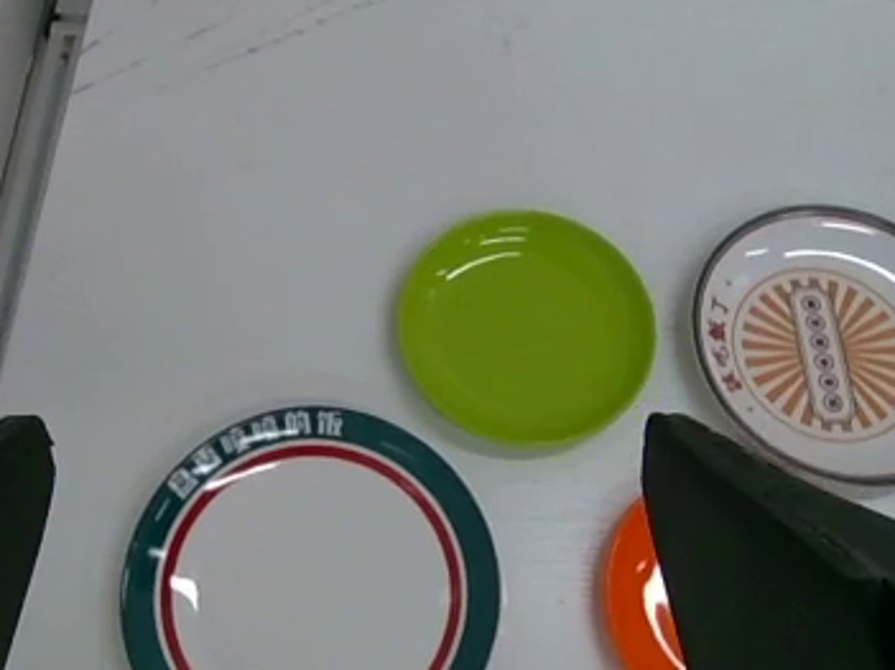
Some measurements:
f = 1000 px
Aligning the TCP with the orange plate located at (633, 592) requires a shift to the right.
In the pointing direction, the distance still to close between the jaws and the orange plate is 5 inches.
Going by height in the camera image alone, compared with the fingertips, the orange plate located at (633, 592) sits lower.
